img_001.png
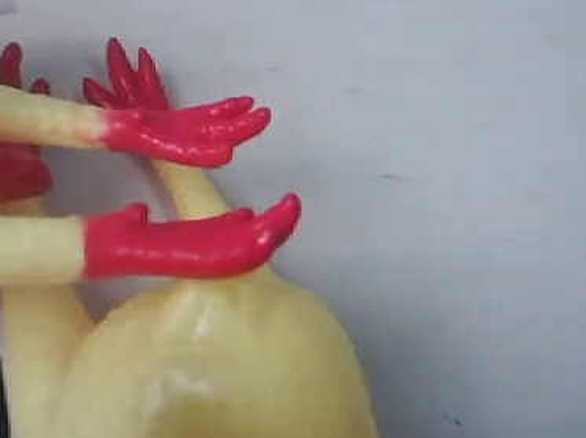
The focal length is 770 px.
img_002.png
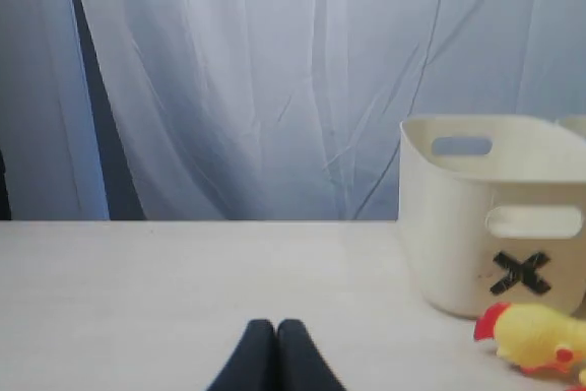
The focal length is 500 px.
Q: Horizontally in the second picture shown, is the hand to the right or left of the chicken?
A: left
